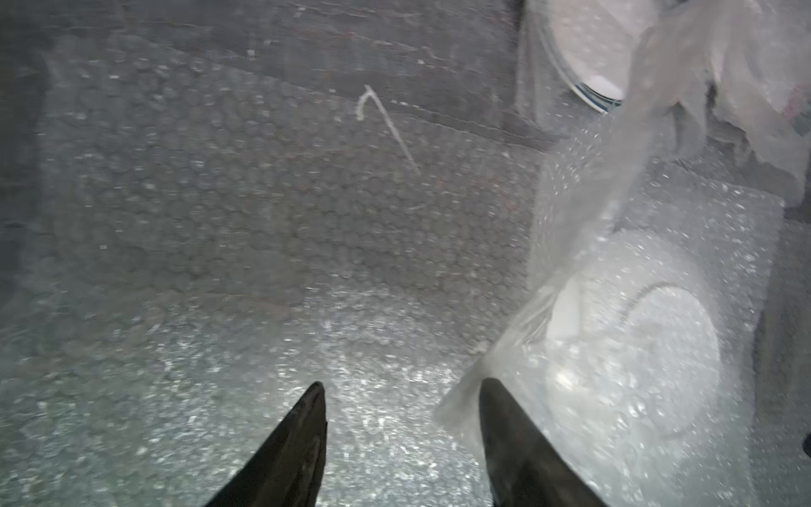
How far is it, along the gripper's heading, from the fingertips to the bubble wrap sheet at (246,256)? 3.5 in ahead.
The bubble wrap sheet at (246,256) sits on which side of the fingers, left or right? Easy: left.
